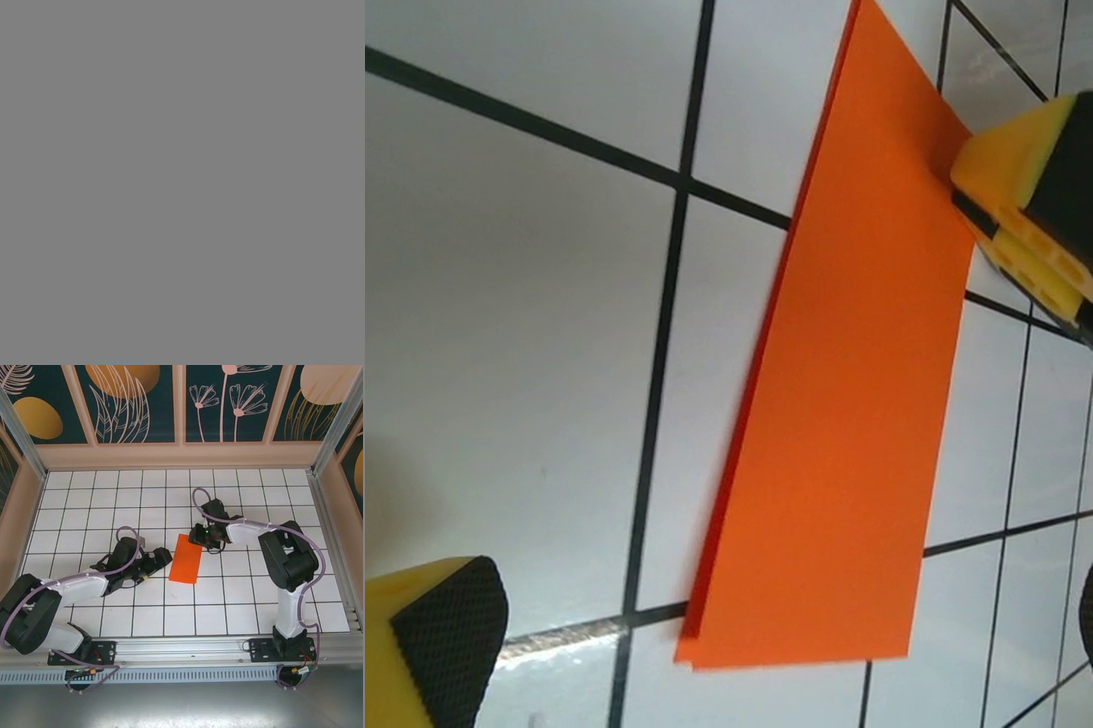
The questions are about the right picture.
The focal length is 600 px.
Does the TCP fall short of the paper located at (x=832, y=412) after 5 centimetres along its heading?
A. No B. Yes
B.
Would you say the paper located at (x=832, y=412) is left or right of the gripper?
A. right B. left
A.
